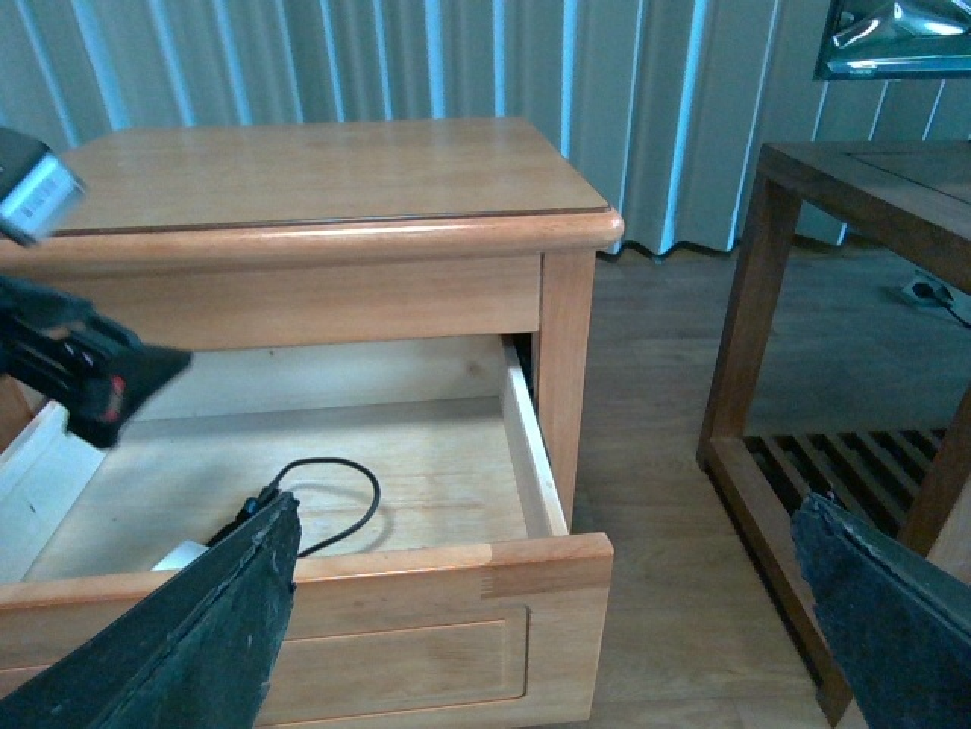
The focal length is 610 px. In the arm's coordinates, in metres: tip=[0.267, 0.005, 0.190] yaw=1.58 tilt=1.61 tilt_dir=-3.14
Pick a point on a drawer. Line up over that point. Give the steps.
Drawer: at (457, 611)
Spot straight below the gripper: below the picture
Error right in the picture ≈ -0.026 m
Error up in the picture ≈ 0.119 m
Picture right, in the arm's axes = (cos(yaw), sin(yaw)) = (cos(1.58), sin(1.58)) = (-0.009, 1.000)
Picture up, in the arm's axes = (-sin(yaw), cos(yaw)) = (-1.000, -0.009)
Move = error right × picture right + error up × picture up = -0.026 × (-0.009, 1.000) + 0.119 × (-1.000, -0.009) = (-0.119, -0.027) m
New position = tip + move = (0.267, 0.005) + (-0.119, -0.027) = (0.148, -0.022) m
Length of the move = √((-0.119)² + (-0.027)²) = 0.122 m
Lined up before moving (within 0.02 m)? 0.122 ≥ 0.02, so no
